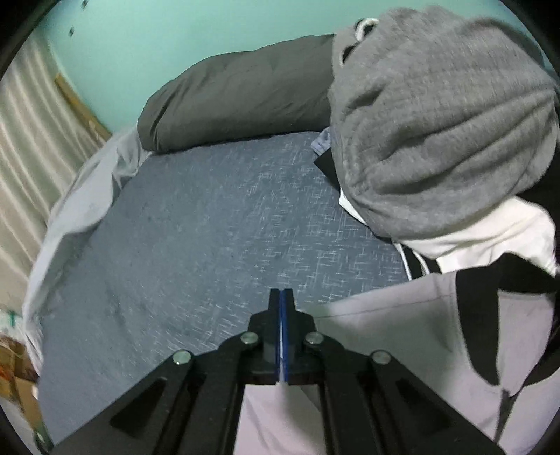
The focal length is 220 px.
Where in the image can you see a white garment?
(490, 224)

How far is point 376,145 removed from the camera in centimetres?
16.6

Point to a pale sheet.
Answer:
[81,195]

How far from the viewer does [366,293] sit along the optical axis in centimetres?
17.8

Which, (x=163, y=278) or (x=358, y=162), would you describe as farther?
(x=163, y=278)

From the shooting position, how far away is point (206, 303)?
246mm

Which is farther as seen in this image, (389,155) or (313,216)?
(313,216)

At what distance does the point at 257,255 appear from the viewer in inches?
10.24

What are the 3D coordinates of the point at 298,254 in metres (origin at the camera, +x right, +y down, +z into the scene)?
(0.022, 0.016, 0.239)

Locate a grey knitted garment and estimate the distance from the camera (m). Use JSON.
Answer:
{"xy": [437, 116], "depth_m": 0.107}

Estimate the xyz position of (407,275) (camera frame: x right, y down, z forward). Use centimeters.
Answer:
(12.7, 3.5, 18.2)

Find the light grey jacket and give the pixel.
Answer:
(402, 336)

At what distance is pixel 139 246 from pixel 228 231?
0.793 ft

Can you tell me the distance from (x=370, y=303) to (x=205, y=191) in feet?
1.147

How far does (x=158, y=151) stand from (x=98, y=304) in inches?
20.55

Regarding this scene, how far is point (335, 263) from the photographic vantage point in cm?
21.5

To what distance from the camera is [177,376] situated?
2.31 inches

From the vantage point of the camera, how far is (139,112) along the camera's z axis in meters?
0.877

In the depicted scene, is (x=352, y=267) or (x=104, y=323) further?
(x=104, y=323)

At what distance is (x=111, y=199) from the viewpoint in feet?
2.111

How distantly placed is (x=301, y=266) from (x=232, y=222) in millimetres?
136
